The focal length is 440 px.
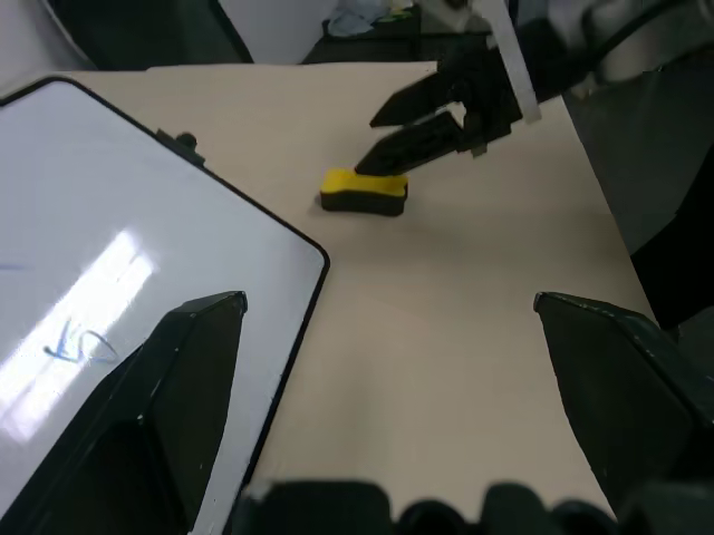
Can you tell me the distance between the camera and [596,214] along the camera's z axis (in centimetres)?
33.0

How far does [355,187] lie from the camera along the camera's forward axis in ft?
1.110

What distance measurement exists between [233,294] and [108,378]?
0.121 ft

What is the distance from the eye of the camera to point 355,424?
22.8 centimetres

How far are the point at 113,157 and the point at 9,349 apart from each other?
121mm

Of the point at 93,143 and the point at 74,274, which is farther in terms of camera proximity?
the point at 93,143

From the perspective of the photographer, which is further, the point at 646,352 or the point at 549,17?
the point at 549,17

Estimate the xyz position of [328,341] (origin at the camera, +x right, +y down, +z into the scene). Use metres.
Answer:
(-0.017, 0.043, 0.263)

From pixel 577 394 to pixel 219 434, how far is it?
70 millimetres

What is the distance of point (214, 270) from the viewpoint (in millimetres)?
246

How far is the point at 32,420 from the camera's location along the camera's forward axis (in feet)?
0.540

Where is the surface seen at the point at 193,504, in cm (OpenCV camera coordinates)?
(-2.7, 3.8, 7.1)

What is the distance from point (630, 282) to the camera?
0.926ft

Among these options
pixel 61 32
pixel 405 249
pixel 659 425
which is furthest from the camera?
pixel 61 32

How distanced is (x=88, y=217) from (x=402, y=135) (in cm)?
20.7

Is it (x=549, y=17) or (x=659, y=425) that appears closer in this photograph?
(x=659, y=425)

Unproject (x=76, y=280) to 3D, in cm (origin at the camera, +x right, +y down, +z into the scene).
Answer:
(-12.9, 0.4, 20.0)

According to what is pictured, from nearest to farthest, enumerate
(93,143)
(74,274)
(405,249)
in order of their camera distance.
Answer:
(74,274) < (93,143) < (405,249)

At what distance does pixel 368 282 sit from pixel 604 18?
0.677 feet

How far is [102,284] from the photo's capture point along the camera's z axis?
20.5 centimetres

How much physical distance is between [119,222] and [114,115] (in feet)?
0.261

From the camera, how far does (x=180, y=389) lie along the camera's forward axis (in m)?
0.066

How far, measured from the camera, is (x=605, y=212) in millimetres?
332
